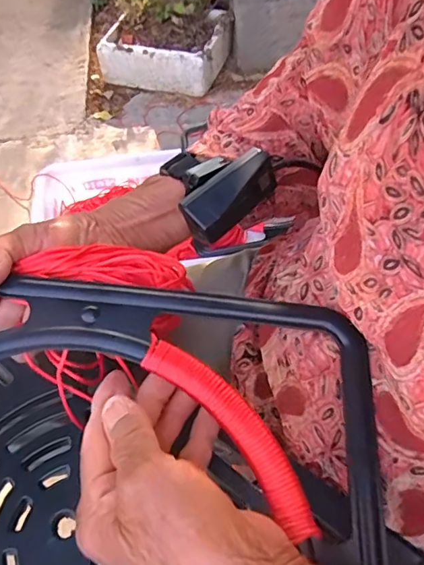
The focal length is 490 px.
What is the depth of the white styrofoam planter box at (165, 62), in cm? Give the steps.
Edges: (96, 53), (229, 53)
Physical size ≈ 36.3 cm
Size in pixels = 229 − 96 = 133 px
Distance = focal length × physical size / size in pixels = 490 × 36.3 / 133 = 133.7 cm
